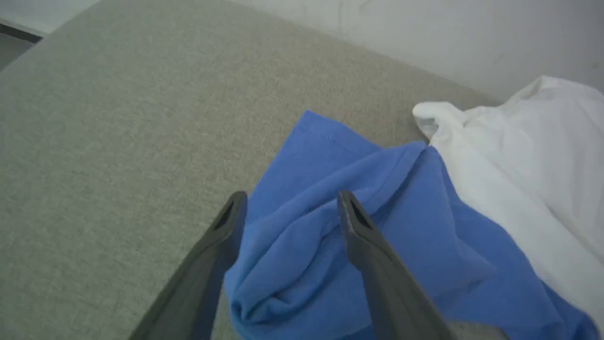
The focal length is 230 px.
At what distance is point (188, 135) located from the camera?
7.07 inches

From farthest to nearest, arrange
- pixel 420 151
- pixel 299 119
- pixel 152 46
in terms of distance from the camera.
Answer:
pixel 152 46
pixel 299 119
pixel 420 151

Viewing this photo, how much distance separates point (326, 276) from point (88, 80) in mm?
250

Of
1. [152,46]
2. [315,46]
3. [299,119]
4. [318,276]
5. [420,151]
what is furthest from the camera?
[315,46]

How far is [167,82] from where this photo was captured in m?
0.205

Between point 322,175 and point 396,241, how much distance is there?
0.212 ft

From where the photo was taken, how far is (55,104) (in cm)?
18.1

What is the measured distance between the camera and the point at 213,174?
0.166 metres

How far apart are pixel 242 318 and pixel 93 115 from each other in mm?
187

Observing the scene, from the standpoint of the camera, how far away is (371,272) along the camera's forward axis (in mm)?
72

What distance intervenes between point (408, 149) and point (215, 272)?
140 mm

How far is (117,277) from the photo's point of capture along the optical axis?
5.13 inches

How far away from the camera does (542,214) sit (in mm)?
159

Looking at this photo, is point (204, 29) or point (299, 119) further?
point (204, 29)

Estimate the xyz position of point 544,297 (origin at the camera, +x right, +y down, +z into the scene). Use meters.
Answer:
(0.150, 0.082, 0.136)

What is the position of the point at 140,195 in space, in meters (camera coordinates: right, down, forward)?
(-0.105, 0.020, 0.152)

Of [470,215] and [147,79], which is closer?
[470,215]

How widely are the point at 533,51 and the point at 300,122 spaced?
0.397 meters

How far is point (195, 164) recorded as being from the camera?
0.168 metres

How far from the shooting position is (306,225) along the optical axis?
0.132 m

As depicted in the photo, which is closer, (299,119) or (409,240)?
(409,240)

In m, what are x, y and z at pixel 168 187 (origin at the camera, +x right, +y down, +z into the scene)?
(-0.088, 0.015, 0.157)

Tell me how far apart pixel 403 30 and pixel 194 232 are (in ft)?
1.354
